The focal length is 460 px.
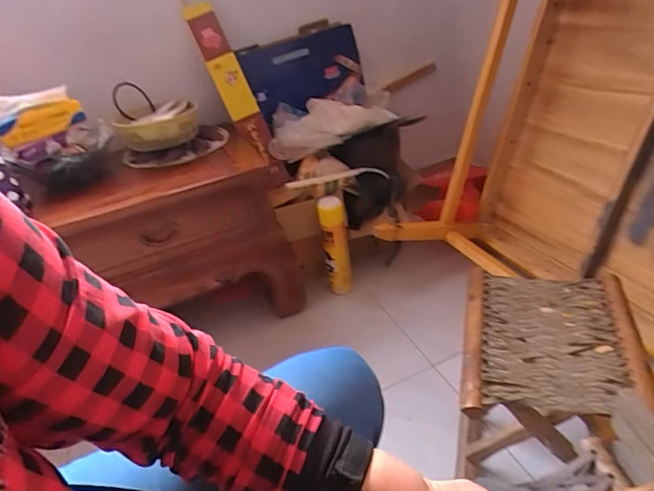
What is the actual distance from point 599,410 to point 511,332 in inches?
6.39

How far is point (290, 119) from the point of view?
1341mm

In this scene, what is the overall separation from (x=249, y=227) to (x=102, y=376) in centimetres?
86.0

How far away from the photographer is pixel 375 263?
1.41m

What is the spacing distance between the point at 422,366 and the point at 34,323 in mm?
935

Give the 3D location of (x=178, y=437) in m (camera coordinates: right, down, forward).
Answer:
(-0.107, 0.138, 0.331)

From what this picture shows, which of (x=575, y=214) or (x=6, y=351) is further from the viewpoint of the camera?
(x=575, y=214)

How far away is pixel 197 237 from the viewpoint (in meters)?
1.08

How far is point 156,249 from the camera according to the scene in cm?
107.2

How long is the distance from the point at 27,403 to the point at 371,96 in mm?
1415

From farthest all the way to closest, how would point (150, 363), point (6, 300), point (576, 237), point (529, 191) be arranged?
point (529, 191) → point (576, 237) → point (150, 363) → point (6, 300)

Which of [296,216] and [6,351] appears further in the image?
[296,216]

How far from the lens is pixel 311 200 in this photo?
1.25 m

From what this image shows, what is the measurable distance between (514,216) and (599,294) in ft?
1.82

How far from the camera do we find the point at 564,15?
99.5cm

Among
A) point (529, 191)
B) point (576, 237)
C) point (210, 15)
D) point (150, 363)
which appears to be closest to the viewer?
point (150, 363)

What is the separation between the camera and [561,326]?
2.291ft

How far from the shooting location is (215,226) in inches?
42.62

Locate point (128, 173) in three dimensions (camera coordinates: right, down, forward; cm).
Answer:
(-50.6, -18.4, 117.5)

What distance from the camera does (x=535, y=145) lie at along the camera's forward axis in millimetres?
1187

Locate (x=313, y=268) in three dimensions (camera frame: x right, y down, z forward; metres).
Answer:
(-0.039, 0.066, 1.328)

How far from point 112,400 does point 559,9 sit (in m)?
1.14

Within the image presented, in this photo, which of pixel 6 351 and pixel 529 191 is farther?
pixel 529 191
